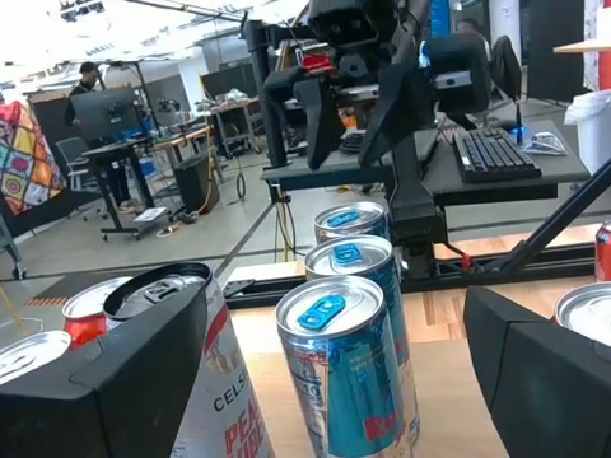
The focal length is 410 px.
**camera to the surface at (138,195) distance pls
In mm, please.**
4863mm

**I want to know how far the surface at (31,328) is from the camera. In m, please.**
2.740m

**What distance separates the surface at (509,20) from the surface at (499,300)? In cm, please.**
616.7cm

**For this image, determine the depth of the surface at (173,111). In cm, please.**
521.0cm

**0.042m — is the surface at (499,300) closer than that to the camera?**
no

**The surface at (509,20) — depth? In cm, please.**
512.7cm

